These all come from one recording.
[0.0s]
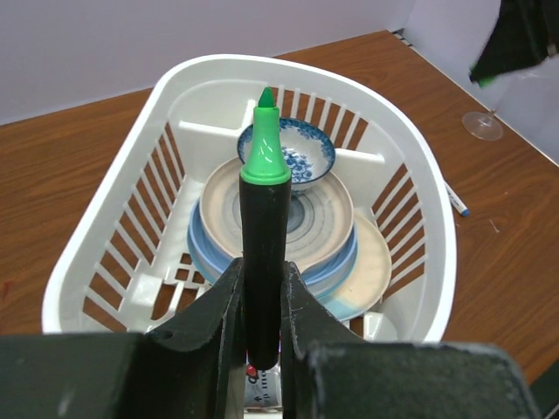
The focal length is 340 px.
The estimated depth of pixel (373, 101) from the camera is 42.1 centimeters.
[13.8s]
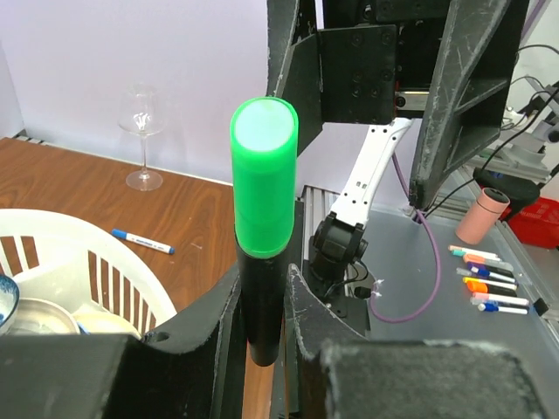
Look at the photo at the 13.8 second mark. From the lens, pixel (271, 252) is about 9.2 centimeters away.
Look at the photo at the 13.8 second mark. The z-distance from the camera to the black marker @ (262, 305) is 11.0 centimeters.
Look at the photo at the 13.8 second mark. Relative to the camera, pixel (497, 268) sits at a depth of 78.2 centimeters.
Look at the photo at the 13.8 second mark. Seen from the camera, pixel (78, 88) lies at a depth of 80.0 centimeters.
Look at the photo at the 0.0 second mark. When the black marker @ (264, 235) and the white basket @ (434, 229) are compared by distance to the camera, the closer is the black marker.
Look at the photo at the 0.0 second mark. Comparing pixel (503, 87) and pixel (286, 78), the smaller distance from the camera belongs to pixel (286, 78).
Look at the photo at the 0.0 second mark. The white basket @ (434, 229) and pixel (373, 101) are 17.9 centimeters apart.
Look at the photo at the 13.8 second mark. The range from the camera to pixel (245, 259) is 9.6 centimeters.
